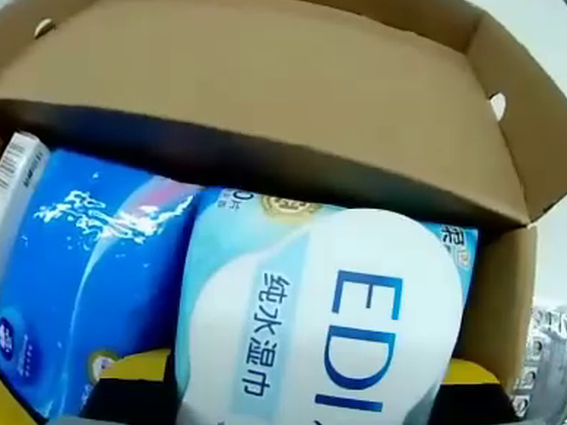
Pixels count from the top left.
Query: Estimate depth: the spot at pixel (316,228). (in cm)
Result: 8.4 cm.
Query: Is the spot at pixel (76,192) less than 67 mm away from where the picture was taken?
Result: No.
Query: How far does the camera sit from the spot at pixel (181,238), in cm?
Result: 12.2 cm.
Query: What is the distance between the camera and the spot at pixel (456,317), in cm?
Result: 7.4 cm.
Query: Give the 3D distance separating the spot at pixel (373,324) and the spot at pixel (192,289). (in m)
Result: 0.052 m.
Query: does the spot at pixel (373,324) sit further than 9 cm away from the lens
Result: No.
